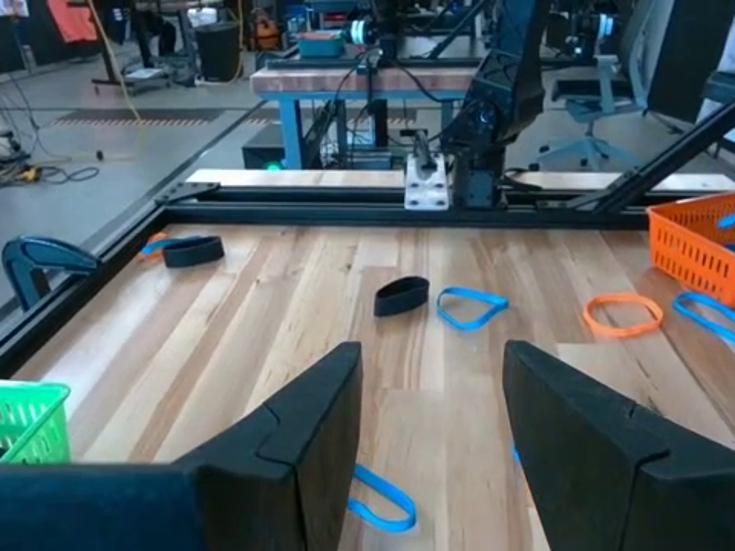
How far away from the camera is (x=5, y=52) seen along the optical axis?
455.1cm

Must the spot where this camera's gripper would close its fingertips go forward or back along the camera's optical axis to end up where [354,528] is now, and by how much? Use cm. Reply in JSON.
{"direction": "forward", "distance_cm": 15.2}

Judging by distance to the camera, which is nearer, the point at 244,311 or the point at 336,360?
the point at 336,360

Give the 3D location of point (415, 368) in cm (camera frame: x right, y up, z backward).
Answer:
(3.6, -6.8, -36.5)

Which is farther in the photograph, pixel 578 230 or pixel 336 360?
pixel 578 230

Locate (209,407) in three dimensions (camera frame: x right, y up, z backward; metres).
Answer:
(-0.107, -0.090, -0.342)

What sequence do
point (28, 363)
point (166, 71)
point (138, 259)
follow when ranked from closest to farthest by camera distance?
point (28, 363)
point (138, 259)
point (166, 71)

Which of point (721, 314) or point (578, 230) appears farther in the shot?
point (578, 230)

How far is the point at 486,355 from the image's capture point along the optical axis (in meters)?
0.373

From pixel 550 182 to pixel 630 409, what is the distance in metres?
0.632

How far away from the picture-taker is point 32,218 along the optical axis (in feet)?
9.279

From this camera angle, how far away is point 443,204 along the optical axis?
56.8 centimetres

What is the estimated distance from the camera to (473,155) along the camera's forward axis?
524mm

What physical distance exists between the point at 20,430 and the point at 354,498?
0.197 m

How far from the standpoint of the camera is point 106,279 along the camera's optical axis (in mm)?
487

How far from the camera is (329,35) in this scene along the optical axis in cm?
171.1

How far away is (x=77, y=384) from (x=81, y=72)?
6.452 m

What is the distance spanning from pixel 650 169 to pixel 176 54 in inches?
240.12

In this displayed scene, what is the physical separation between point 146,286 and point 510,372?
1.475ft

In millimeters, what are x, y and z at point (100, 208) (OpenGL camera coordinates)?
(-1536, 384, -2933)

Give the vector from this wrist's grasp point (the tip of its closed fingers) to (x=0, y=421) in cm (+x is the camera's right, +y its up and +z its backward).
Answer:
(-22.7, -6.5, -18.6)

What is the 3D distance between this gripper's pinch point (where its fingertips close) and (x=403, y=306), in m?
0.314

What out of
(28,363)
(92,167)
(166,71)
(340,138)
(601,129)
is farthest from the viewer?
(166,71)

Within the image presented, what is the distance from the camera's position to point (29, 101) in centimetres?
492.8

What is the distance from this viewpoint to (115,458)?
0.309 m

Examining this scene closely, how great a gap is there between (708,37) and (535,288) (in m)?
3.764

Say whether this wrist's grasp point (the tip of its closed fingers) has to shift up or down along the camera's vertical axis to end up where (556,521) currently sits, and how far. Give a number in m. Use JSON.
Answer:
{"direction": "down", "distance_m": 0.020}
